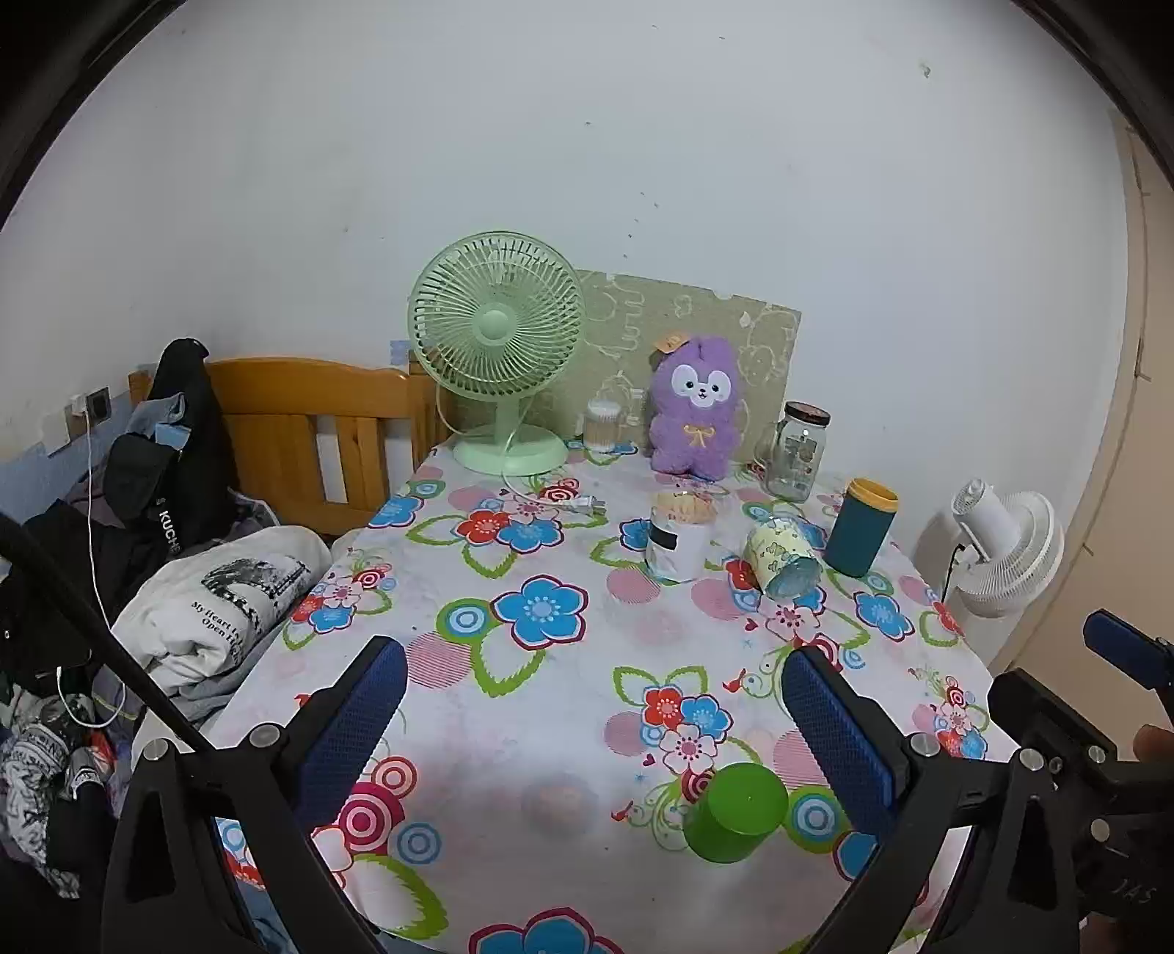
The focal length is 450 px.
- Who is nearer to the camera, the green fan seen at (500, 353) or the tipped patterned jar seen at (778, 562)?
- the tipped patterned jar
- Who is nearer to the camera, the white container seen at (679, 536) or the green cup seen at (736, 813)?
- the green cup
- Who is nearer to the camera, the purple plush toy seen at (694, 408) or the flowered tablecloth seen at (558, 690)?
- the flowered tablecloth
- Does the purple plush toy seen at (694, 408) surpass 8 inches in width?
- no
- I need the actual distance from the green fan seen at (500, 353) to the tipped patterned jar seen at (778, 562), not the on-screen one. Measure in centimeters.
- approximately 38.3 centimeters
